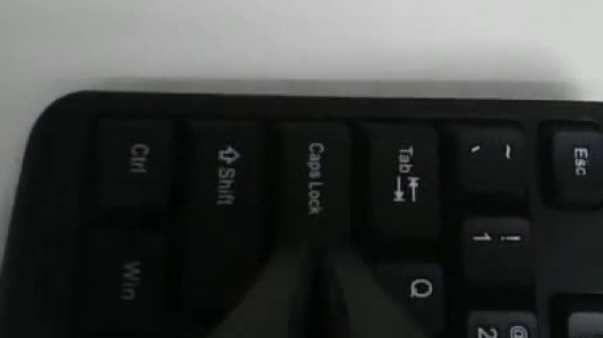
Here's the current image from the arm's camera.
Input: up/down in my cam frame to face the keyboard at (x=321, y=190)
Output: up
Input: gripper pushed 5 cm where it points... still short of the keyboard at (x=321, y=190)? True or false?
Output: false
